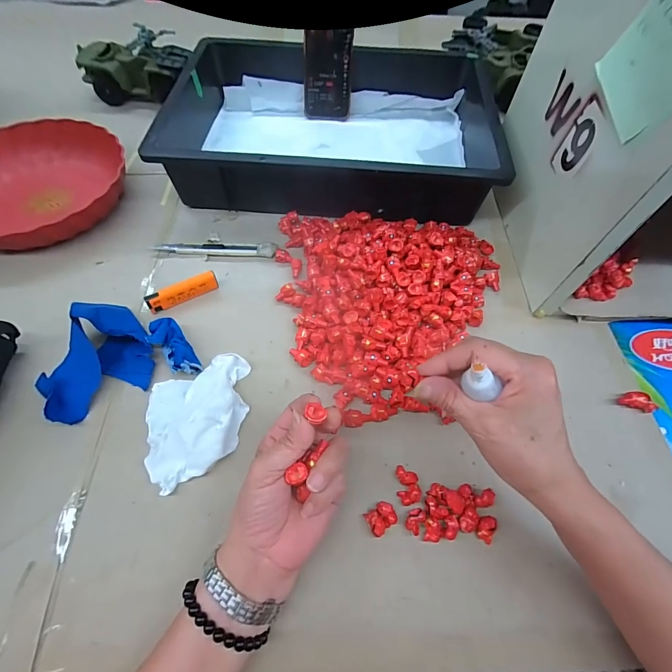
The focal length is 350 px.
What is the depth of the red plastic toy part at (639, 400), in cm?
36.9
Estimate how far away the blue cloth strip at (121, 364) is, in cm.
35.7
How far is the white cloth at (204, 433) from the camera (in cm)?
33.7
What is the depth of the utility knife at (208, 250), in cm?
46.3
